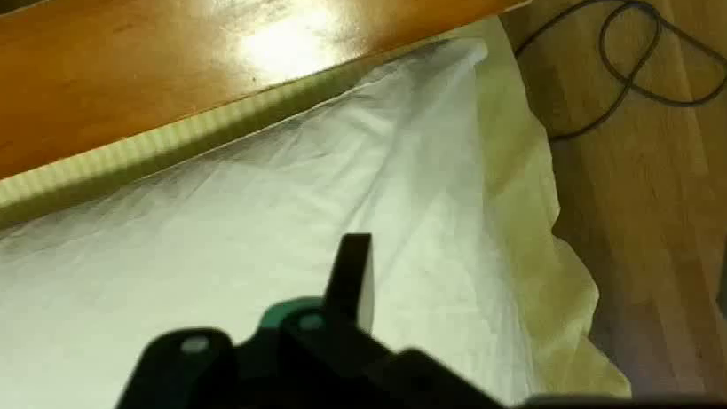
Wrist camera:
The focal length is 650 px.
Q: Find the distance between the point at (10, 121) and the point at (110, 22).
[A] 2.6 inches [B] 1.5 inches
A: [A] 2.6 inches
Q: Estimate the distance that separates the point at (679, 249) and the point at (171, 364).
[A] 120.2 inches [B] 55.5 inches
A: [B] 55.5 inches
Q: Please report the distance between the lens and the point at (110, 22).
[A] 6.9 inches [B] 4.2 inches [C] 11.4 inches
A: [C] 11.4 inches
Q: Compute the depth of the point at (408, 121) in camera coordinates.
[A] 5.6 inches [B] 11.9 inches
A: [B] 11.9 inches
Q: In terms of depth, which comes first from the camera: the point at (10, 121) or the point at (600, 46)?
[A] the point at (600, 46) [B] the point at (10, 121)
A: [B] the point at (10, 121)
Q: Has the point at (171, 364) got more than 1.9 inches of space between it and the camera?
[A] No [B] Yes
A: [B] Yes
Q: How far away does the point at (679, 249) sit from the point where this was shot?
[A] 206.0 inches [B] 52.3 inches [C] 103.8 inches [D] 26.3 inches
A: [B] 52.3 inches
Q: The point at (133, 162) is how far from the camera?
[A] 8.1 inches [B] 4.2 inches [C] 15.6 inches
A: [C] 15.6 inches
